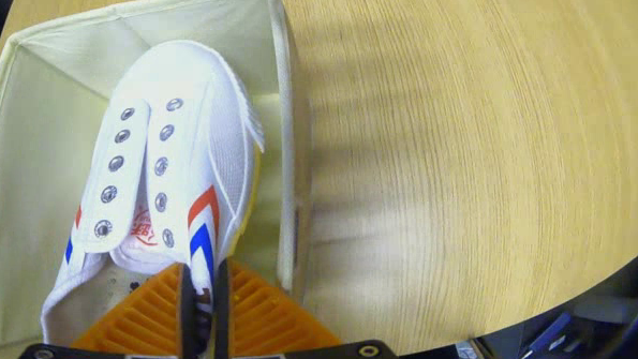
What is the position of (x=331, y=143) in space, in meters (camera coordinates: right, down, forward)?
(0.012, -0.036, 0.314)

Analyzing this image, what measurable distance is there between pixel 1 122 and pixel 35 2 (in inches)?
16.02

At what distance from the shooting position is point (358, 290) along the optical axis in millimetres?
300

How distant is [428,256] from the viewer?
30.2 centimetres

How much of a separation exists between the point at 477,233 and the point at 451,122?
117 millimetres

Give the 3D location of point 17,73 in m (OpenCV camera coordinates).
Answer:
(-0.203, -0.079, 0.165)

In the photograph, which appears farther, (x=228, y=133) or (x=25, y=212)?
(x=25, y=212)

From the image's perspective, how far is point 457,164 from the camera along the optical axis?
12.15 inches

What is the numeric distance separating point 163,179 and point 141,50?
126 mm

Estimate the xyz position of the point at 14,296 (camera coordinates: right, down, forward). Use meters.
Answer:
(-0.201, 0.113, 0.171)

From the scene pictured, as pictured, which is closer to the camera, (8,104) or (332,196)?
(8,104)

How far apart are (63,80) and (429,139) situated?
321 millimetres

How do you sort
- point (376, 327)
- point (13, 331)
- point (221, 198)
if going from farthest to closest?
1. point (376, 327)
2. point (13, 331)
3. point (221, 198)

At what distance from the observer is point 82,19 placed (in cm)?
15.6

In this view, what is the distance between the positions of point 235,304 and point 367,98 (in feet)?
0.835

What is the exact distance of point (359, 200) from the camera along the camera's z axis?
30.8 centimetres

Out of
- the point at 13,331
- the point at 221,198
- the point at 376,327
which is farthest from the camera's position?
the point at 376,327

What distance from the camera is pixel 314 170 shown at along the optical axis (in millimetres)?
312

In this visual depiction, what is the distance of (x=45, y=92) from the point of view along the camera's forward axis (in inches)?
7.71

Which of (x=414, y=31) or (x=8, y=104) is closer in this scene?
(x=8, y=104)

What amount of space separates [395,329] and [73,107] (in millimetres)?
362

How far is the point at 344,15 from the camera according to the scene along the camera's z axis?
12.89 inches

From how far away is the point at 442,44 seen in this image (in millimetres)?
321
